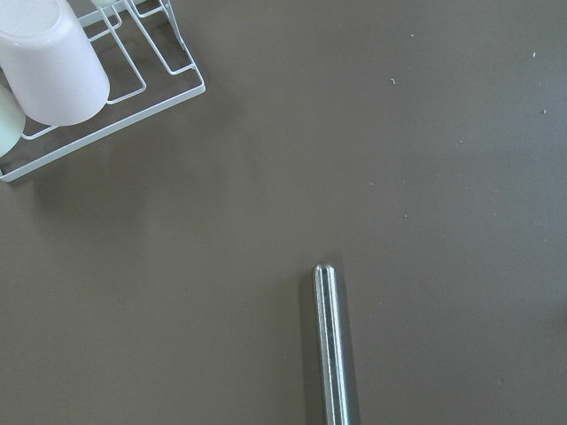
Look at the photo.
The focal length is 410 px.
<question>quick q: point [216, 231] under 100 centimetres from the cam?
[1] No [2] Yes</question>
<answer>[2] Yes</answer>
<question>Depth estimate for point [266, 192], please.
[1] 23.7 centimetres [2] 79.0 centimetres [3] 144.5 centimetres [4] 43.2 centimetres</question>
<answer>[4] 43.2 centimetres</answer>
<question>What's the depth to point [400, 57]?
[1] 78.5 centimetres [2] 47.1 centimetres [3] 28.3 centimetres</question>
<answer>[2] 47.1 centimetres</answer>
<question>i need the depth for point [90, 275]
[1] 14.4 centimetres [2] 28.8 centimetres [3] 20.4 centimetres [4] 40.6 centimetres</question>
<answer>[4] 40.6 centimetres</answer>
